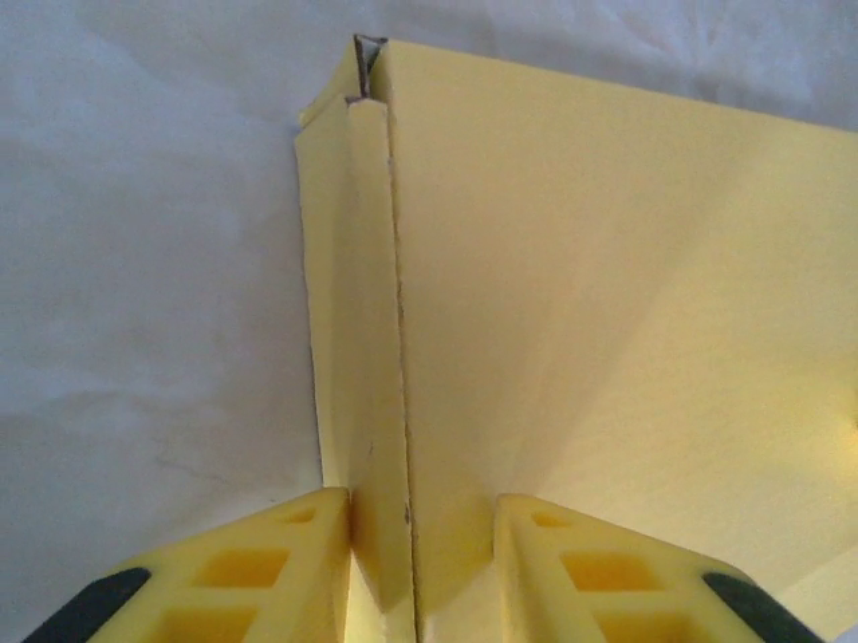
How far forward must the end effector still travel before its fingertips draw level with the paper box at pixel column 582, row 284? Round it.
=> 0.03m
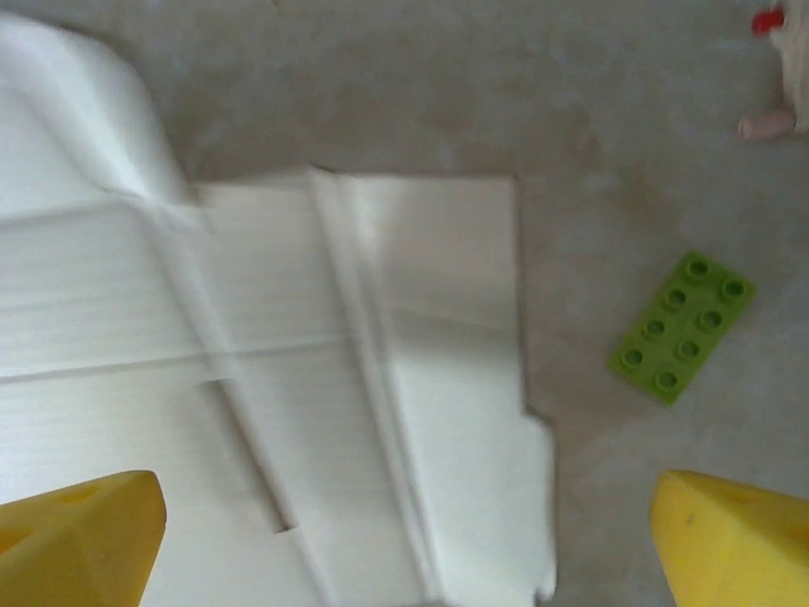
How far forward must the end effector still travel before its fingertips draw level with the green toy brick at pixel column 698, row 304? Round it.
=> 0.12m
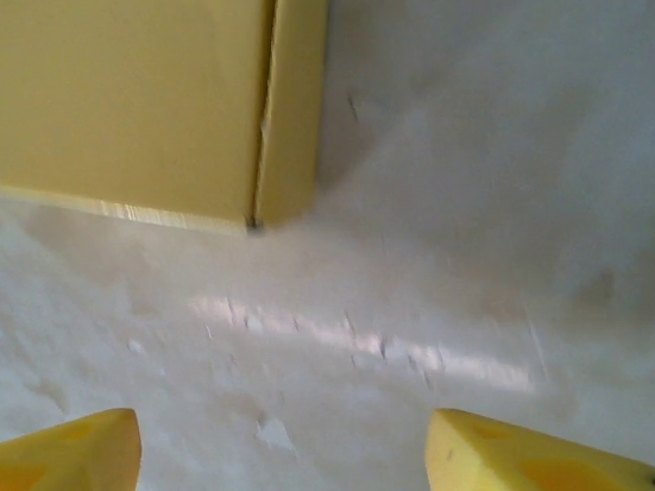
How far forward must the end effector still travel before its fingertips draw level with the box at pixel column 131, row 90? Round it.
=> 0.05m
